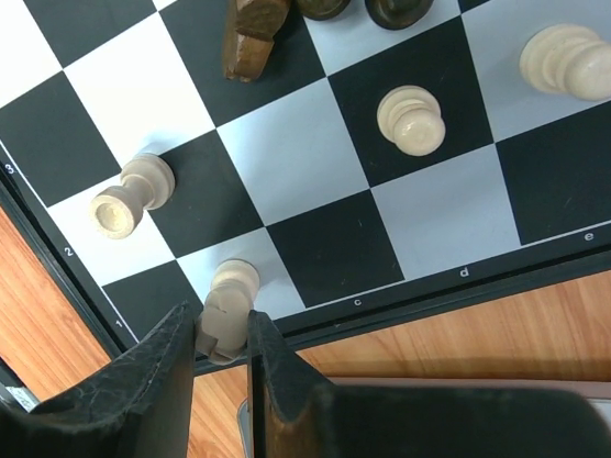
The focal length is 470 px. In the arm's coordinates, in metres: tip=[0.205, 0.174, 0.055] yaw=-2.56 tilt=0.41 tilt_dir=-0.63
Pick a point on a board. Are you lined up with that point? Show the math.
Board: pixel (388, 236)
Going straight down, the gripper lands at: (220, 317)
Error right in the image ≈ 0.050 m
Error up in the image ≈ 0.022 m
Image right, in the arm's axes = (cos(yaw), sin(yaw)) = (cos(-2.56), sin(-2.56)) = (-0.836, -0.549)
Image up, in the arm's axes = (-sin(yaw), cos(yaw)) = (0.549, -0.836)
Move = error right · image right + error up · image up = 0.050 · (-0.836, -0.549) + 0.022 · (0.549, -0.836) = (-0.030, -0.046) m
New position = tip + move = (0.205, 0.174) + (-0.030, -0.046) = (0.175, 0.128) m
Distance to move = √((-0.030)² + (-0.046)²) = 0.055 m
Lined up (within 0.02 m)? 0.055 ≥ 0.02, so no
